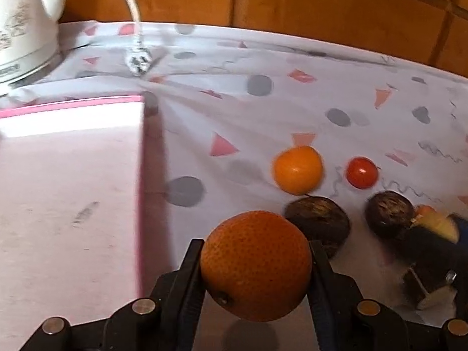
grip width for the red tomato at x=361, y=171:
3.0 centimetres
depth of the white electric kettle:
27.7 centimetres
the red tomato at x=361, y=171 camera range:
25.6 centimetres
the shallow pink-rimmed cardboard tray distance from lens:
17.1 centimetres
